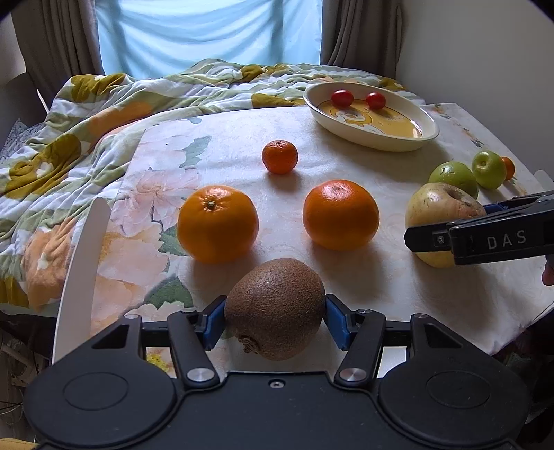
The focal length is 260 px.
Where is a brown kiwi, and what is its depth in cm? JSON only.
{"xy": [276, 308], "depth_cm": 11.9}
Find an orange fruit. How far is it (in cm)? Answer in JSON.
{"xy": [341, 213], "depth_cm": 17.1}
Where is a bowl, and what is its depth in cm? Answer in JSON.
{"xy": [422, 122], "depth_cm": 31.7}
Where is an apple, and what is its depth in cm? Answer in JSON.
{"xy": [437, 202], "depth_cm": 15.7}
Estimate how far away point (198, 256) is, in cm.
16.8
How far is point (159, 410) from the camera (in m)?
0.04
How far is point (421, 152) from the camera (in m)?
0.29
